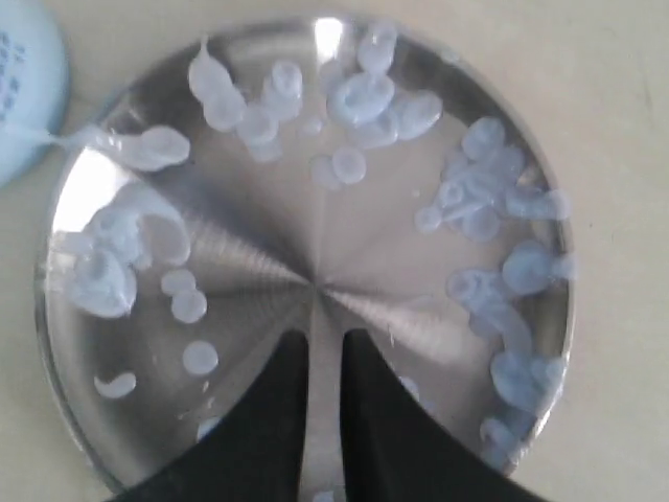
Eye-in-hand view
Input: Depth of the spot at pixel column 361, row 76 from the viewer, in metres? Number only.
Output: 0.196
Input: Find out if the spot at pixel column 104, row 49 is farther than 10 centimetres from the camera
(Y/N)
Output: Y.
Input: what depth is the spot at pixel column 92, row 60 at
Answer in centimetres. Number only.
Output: 18.6
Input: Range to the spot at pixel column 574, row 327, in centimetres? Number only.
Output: 21.5
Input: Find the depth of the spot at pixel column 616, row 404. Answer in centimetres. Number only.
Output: 21.8
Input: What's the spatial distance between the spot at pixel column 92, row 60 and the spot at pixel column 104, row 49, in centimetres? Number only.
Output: 0.6
